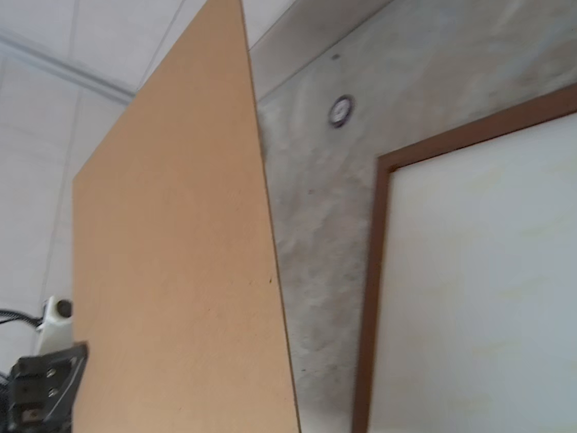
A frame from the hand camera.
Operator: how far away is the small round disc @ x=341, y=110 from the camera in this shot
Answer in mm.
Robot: 501
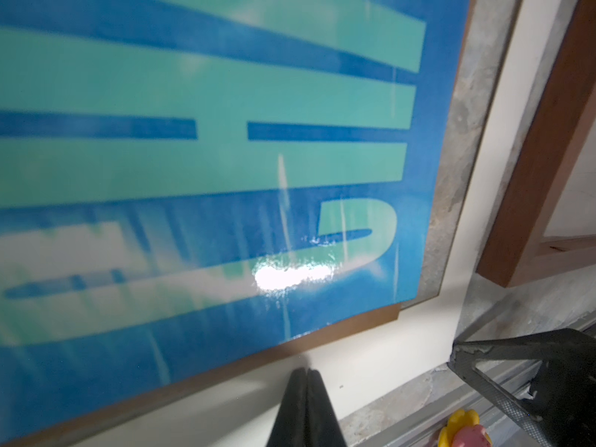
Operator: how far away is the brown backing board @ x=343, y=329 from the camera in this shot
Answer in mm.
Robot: 83
